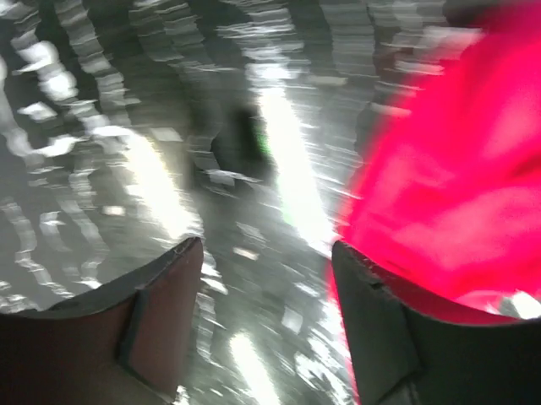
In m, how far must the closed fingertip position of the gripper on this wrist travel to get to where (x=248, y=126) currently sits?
0.092

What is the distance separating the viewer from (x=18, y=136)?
18.7cm

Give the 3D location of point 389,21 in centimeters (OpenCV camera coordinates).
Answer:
(7.3, -11.4, 20.2)

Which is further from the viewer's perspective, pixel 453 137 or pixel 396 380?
pixel 453 137

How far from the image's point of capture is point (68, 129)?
19.0 centimetres

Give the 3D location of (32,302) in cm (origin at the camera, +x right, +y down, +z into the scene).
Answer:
(-16.3, 6.6, 22.2)

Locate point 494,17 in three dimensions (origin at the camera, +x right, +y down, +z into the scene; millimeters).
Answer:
(142, -120, 207)

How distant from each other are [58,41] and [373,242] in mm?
238

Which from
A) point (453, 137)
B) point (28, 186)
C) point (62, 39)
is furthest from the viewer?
point (453, 137)

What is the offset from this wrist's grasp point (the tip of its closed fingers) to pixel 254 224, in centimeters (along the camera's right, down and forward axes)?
(-1.0, -0.6, 8.3)

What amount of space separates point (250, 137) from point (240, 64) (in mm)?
43

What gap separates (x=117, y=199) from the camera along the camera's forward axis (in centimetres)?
20.9

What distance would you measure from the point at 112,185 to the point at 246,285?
0.117 metres

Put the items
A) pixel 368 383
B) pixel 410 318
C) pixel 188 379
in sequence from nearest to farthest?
pixel 410 318 → pixel 368 383 → pixel 188 379

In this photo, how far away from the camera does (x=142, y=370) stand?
0.081 meters

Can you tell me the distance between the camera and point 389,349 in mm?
80

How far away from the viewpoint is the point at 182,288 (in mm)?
115

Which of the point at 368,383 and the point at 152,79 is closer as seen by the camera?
the point at 368,383

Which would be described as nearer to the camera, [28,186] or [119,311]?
[119,311]

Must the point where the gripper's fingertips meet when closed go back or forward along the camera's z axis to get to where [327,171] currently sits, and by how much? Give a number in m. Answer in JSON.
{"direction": "forward", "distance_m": 0.079}

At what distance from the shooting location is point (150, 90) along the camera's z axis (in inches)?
7.53

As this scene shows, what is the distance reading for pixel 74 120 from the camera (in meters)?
0.189

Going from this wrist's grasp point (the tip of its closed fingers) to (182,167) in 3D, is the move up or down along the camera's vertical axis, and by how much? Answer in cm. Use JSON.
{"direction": "up", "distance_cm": 4.4}

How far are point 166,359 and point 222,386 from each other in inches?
8.19

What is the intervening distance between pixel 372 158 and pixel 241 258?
117mm

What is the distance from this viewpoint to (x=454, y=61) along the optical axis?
0.707 ft

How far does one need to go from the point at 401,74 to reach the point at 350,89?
3.6 cm
